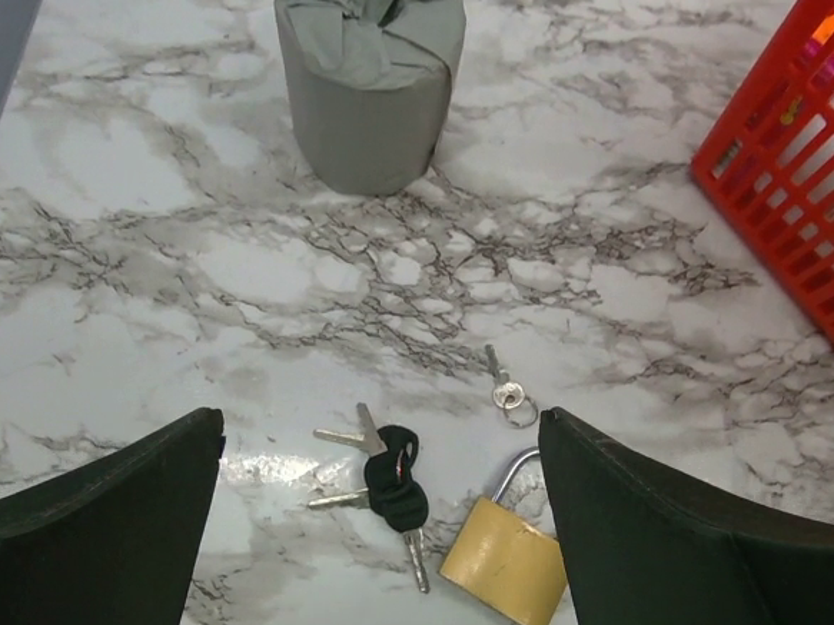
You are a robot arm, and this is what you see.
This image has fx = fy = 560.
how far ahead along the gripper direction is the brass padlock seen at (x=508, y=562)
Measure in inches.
1.0 in.

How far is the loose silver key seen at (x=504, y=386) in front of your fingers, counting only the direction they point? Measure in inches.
5.1 in.

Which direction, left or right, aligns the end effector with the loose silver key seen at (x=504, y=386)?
Right.

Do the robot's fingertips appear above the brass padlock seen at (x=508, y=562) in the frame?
Yes.

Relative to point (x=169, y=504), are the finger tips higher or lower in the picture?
Higher.

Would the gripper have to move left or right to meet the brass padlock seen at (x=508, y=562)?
Right.

